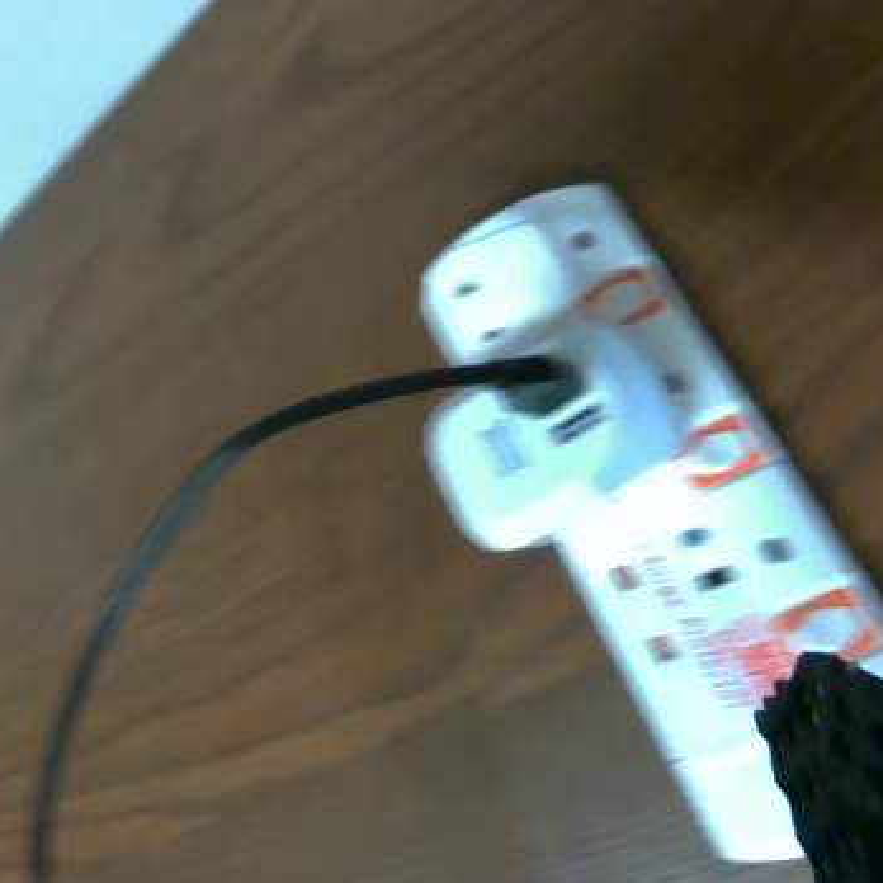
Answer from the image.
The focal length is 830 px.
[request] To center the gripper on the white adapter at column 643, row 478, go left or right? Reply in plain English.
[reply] right
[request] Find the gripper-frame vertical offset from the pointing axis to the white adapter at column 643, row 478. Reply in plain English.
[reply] Move the gripper 3.7 cm down.
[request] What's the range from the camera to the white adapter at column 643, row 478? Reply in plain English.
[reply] I'd say 24.3 cm.
